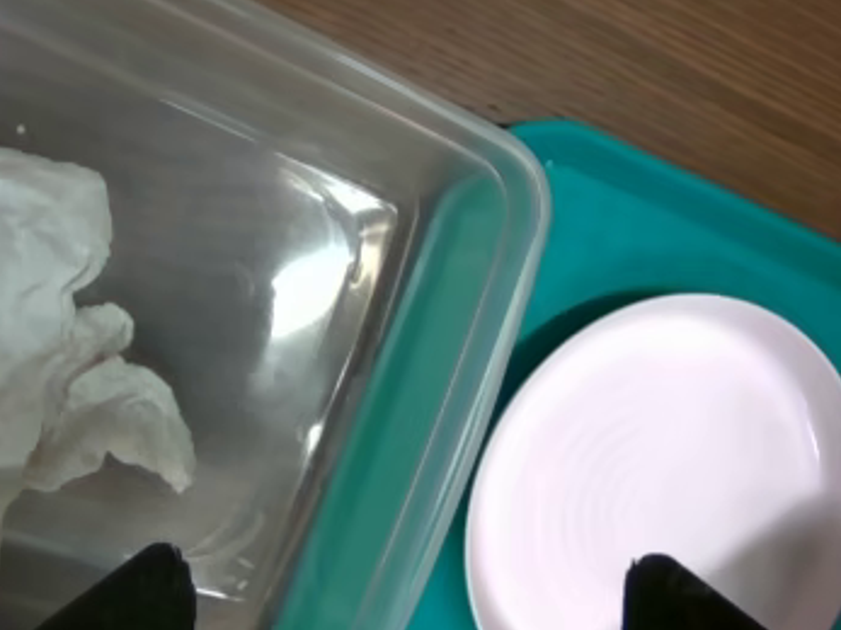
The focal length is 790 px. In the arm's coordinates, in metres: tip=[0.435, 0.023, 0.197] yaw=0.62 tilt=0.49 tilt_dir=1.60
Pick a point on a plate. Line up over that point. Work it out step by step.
Plate: at (677, 449)
Where the gripper would land: (255, 368)
Offset right in the image ≈ 0.176 m
Offset up in the image ≈ -0.038 m
Image right, in the arm's axes = (cos(yaw), sin(yaw)) = (cos(0.62), sin(0.62)) = (0.814, 0.581)
Image up, in the arm's axes = (-sin(yaw), cos(yaw)) = (-0.581, 0.814)
Move = offset right · image right + offset up · image up = 0.176 · (0.814, 0.581) + (-0.038) · (-0.581, 0.814) = (0.165, 0.071) m
Target = tip + move = (0.435, 0.023) + (0.165, 0.071) = (0.600, 0.094) m
Length of the move = √(0.165² + 0.071²) = 0.180 m
Already lined up (within 0.02 m)? 0.180 ≥ 0.02, so no
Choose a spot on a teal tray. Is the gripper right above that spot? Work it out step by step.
Teal tray: at (655, 233)
Where the gripper would land: (255, 368)
Offset right in the image ≈ 0.164 m
Offset up in the image ≈ 0.052 m
Image right, in the arm's axes = (cos(yaw), sin(yaw)) = (cos(0.62), sin(0.62)) = (0.814, 0.581)
Image up, in the arm's axes = (-sin(yaw), cos(yaw)) = (-0.581, 0.814)
Move = offset right · image right + offset up · image up = 0.164 · (0.814, 0.581) + 0.052 · (-0.581, 0.814) = (0.103, 0.138) m
Target = tip + move = (0.435, 0.023) + (0.103, 0.138) = (0.538, 0.161) m
Length of the move = √(0.103² + 0.138²) = 0.172 m
Lined up (within 0.02 m)? 0.172 ≥ 0.02, so no
